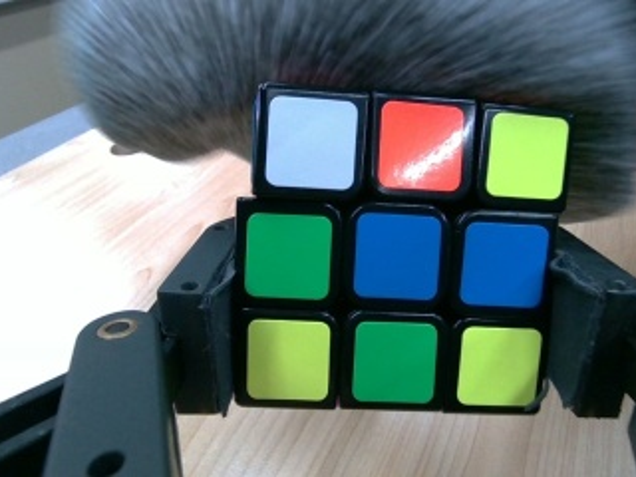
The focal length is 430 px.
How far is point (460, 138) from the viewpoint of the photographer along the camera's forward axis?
0.08 metres

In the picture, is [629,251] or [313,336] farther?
[629,251]

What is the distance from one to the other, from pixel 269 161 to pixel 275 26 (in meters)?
0.04

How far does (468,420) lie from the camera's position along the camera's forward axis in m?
0.18

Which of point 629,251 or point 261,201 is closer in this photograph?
point 261,201

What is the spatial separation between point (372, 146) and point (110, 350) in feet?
0.18

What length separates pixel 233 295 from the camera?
0.08 metres

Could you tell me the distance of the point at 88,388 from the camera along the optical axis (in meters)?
0.06

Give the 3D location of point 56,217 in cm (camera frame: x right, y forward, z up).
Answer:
(-20.6, 34.8, 1.6)

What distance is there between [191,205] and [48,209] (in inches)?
4.95

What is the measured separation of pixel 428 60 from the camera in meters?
0.07

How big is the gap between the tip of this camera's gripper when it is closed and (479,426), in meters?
0.11

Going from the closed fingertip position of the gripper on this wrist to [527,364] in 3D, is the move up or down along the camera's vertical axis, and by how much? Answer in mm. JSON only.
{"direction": "down", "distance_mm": 22}

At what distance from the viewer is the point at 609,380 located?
7.1 cm

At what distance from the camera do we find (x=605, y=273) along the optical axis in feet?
0.24

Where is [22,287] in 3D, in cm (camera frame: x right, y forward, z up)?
(-19.1, 28.5, -3.2)

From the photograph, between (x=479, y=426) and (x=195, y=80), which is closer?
(x=195, y=80)

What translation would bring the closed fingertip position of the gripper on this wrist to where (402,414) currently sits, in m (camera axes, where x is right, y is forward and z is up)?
(0.022, 0.073, -0.074)

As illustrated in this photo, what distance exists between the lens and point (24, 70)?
1.40 metres

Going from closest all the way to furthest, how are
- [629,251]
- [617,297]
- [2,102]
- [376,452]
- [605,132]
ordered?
[617,297] → [605,132] → [376,452] → [629,251] → [2,102]

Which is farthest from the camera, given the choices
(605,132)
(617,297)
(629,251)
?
(629,251)

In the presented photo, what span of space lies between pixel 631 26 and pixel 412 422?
156 millimetres

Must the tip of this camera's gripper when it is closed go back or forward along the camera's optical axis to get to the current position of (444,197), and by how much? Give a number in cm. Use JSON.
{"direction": "back", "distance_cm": 3.1}

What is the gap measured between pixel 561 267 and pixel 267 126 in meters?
0.06

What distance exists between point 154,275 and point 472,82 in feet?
0.81

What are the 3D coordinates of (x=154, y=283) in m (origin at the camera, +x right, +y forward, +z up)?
(-0.102, 0.272, -0.028)

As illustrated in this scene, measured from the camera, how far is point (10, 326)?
0.26 metres
